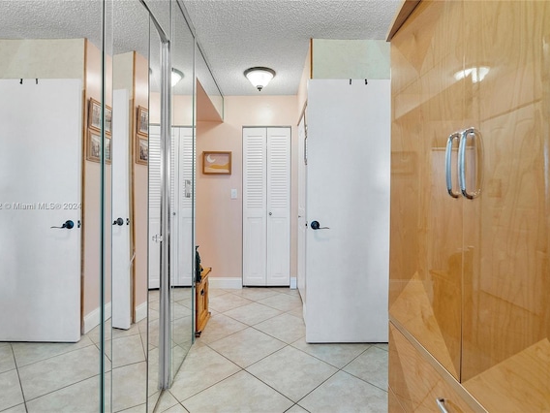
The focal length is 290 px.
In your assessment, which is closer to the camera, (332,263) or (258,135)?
(332,263)

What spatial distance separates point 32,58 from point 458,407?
52.6 inches

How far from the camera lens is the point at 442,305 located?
79 centimetres

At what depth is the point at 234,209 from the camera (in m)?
3.86

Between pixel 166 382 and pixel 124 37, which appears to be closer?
pixel 124 37

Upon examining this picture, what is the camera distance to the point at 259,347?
2.29 m

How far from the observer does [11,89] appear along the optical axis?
26.3 inches

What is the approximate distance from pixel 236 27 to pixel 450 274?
7.64ft

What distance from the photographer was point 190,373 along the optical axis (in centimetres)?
192

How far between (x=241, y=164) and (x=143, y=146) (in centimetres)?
244

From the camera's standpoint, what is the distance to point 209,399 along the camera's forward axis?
1677 mm

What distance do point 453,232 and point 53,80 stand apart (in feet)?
3.64

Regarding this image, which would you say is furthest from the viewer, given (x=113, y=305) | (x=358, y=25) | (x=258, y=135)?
(x=258, y=135)

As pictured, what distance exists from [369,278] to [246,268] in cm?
188

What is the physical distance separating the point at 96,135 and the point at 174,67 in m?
1.10

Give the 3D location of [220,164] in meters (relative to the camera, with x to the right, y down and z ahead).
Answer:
(-0.72, -0.56, 3.85)

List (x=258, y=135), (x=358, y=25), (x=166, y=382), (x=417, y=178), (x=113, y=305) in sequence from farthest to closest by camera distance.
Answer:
(x=258, y=135) > (x=358, y=25) > (x=166, y=382) > (x=113, y=305) > (x=417, y=178)

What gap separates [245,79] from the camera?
332 cm

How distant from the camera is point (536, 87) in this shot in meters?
0.52

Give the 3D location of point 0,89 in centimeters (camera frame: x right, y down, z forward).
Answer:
(-62, -26, 65)

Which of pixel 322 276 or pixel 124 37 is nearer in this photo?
pixel 124 37

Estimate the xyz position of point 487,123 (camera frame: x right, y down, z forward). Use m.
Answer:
(0.45, -0.17, 0.63)

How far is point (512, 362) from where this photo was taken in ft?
1.85
